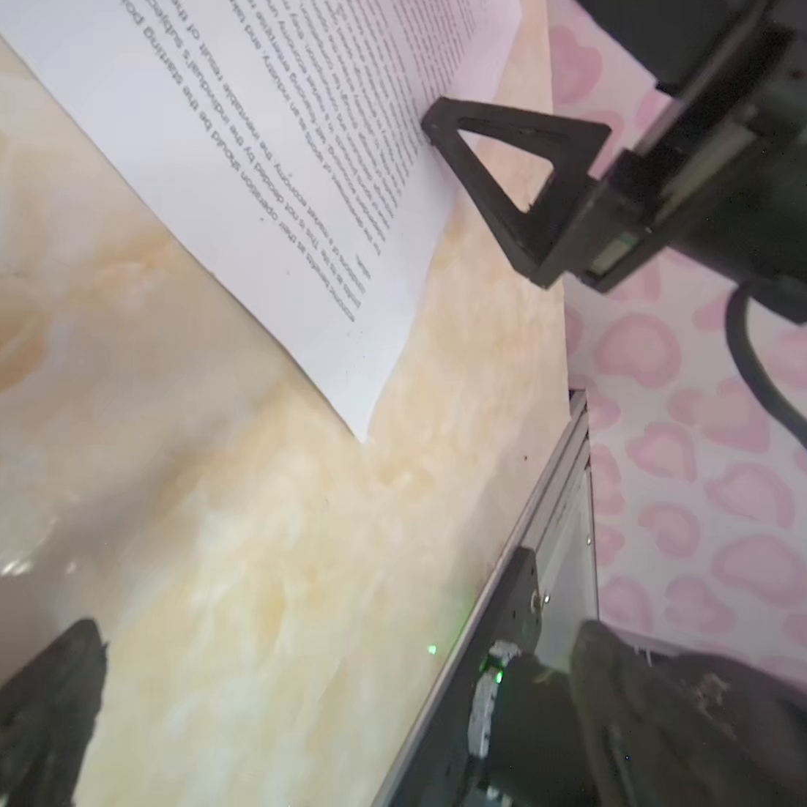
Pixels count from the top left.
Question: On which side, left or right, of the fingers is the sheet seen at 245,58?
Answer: left

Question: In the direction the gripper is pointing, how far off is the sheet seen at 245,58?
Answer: ~9.9 cm

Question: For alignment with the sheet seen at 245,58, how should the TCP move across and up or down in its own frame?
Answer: 2.3 cm to the left, 9.8 cm up

